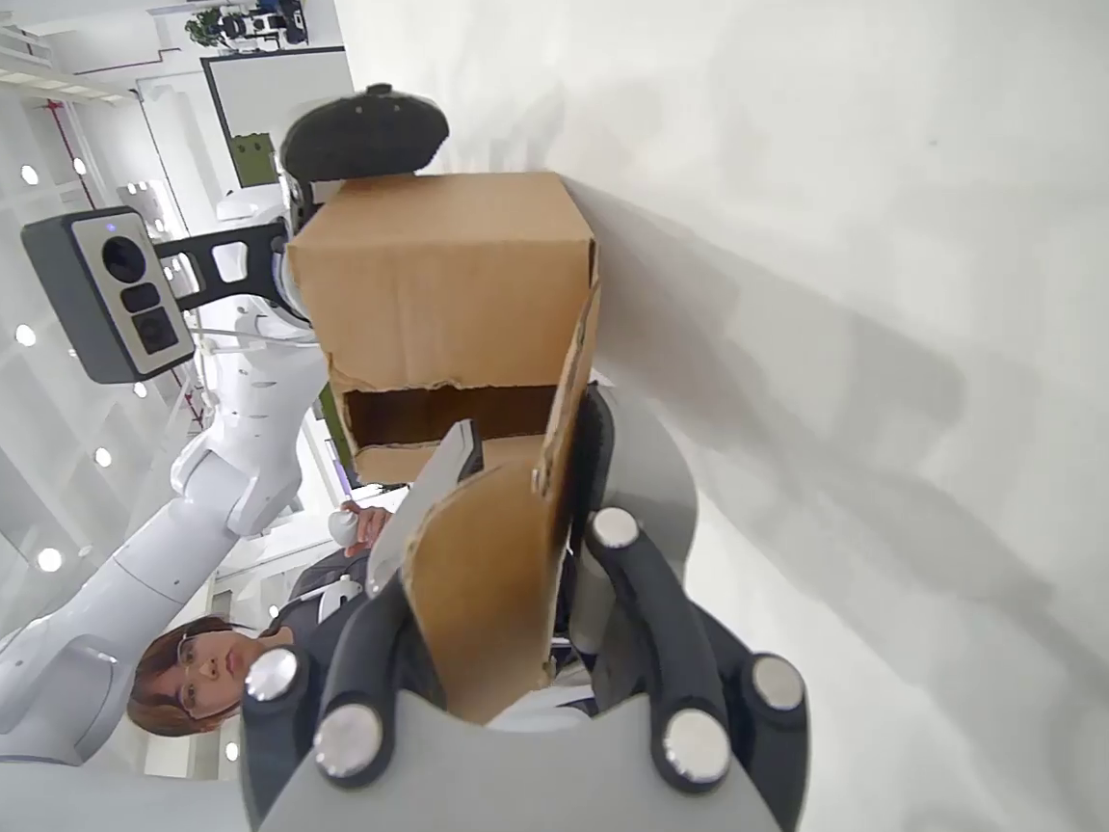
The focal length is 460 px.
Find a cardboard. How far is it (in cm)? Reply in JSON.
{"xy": [446, 293], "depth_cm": 12.7}
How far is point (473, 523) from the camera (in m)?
0.08
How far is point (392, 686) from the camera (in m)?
0.06
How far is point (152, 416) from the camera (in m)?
5.81
